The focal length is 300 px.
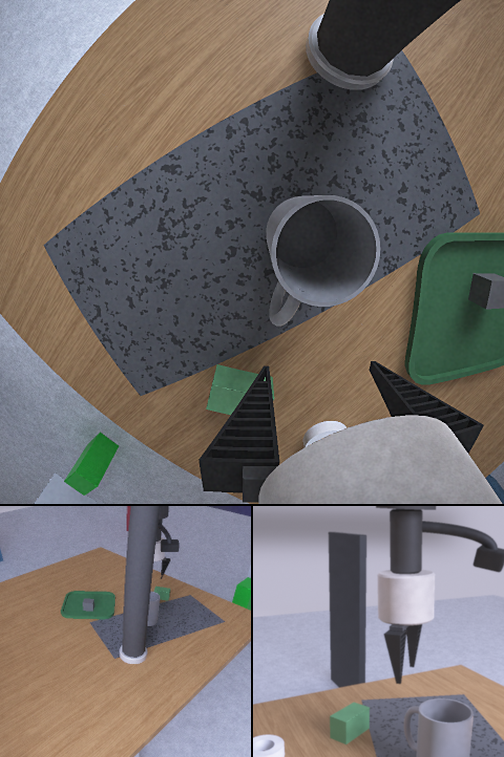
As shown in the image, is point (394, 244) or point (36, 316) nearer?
point (394, 244)

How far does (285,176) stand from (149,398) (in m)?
0.302

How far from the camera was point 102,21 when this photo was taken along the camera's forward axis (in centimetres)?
97.6

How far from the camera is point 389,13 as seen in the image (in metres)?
0.134

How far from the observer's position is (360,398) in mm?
328

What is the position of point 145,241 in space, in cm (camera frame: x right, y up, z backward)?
(-10.8, 1.0, -29.7)

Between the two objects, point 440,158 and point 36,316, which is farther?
point 36,316

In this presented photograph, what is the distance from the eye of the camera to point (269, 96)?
0.886 feet

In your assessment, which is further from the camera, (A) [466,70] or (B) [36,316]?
(B) [36,316]

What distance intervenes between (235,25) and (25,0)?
71.27 inches

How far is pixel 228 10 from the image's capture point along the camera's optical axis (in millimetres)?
253

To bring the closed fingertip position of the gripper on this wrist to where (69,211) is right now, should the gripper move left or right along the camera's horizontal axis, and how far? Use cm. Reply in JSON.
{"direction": "left", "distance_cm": 24.1}

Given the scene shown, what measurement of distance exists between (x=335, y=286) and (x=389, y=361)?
17.3 cm

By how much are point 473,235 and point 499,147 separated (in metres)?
0.122

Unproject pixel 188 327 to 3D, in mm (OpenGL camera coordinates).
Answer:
(-67, -81, -312)

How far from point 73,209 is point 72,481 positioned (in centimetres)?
159.1

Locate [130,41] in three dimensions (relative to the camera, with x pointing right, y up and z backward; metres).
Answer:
(-0.131, 0.231, -0.259)

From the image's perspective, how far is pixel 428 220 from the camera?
0.288 metres

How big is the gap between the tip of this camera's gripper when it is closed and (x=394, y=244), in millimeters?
187

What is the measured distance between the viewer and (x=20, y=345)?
1259 mm

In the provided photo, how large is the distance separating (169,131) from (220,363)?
0.249 m

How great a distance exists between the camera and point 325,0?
248 mm

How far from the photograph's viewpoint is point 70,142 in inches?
10.98

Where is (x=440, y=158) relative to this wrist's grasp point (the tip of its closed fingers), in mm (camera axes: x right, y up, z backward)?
(166, 168, -115)
